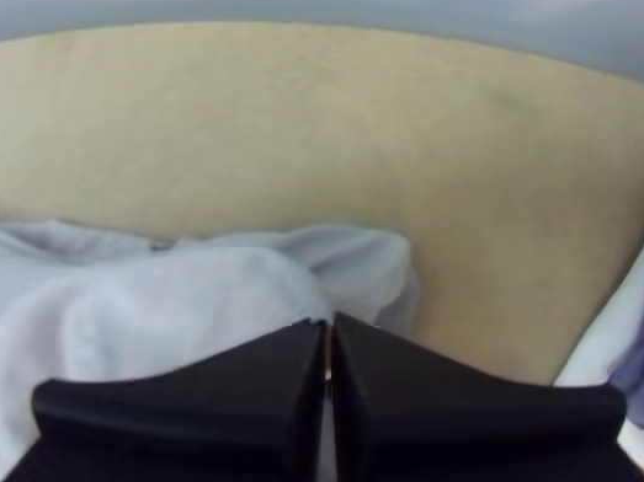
<question>Please determine how far apart the light wooden table seen at (233,118) and the spot at (36,112) are. I need it in cm.</question>
<answer>about 13.8 cm</answer>
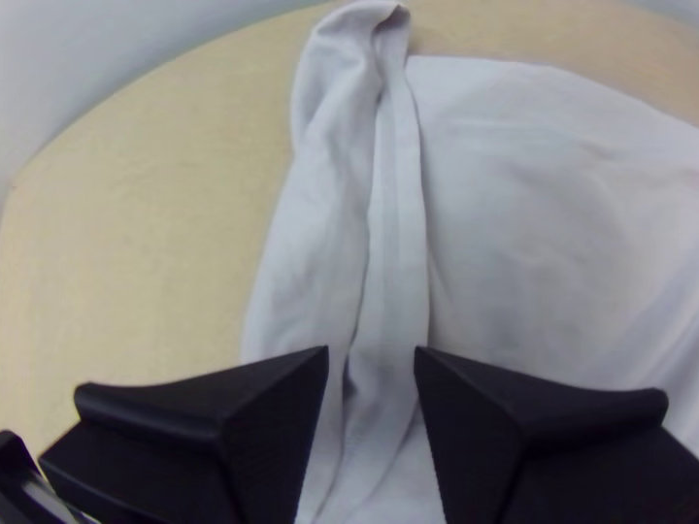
<question>Please determine how far apart the shirt seen at (393,244) and the spot at (538,198) are. I need it in cm.</question>
<answer>about 8.0 cm</answer>
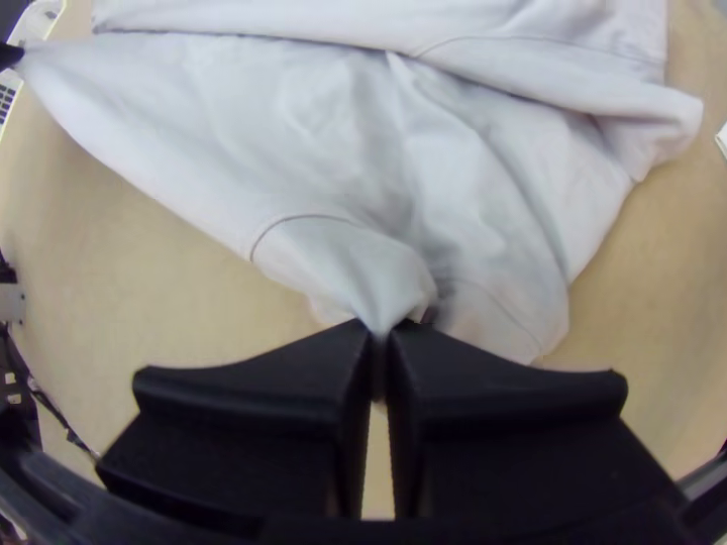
<question>Please determine how far apart the spot at (302,137) and the spot at (680,257) are. I need it in cm.</question>
<answer>about 26.8 cm</answer>
